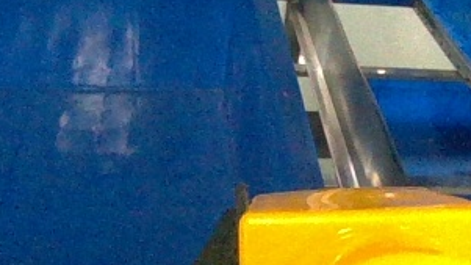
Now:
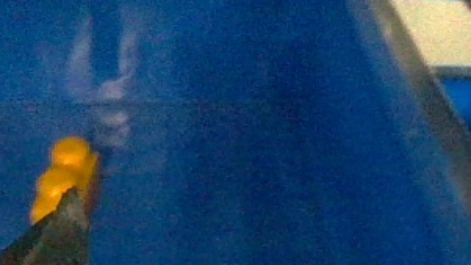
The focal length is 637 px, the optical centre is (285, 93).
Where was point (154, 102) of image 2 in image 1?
[88, 87]
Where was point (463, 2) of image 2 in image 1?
[414, 9]
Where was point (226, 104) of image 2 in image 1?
[158, 92]
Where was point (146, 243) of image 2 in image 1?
[64, 214]
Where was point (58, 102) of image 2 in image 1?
out of view
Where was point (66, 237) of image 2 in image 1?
on the gripper
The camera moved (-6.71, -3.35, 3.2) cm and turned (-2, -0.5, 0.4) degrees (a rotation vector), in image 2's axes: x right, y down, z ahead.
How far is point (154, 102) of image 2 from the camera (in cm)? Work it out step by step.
Same point in image 1: (88, 87)
Lens distortion: small
With the camera's turn undone = (88, 87) rotated by (2, 0.5, -0.4) degrees = (94, 66)
Disparity in x = 94 - 154 = -60 px
Pixels from centre = 94 - 285 = -191 px
Depth = (focal length · move right - pixels from centre · move ahead) / disparity = (637 · (-6.71) - (-191) · 3.2) / (-60) = (-4274.27 - (-611.2)) / (-60) = -3663.07 / (-60) = 61.1 cm
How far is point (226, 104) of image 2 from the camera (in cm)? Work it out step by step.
Same point in image 1: (158, 92)
Lens distortion: small
With the camera's turn undone = (158, 92) rotated by (2, 0.5, -0.4) degrees = (164, 71)
Disparity in x = 164 - 226 = -62 px
Pixels from centre = 164 - 285 = -121 px
Depth = (focal length · move right - pixels from centre · move ahead) / disparity = (637 · (-6.71) - (-121) · 3.2) / (-62) = (-4274.27 - (-387.2)) / (-62) = -3887.07 / (-62) = 62.7 cm
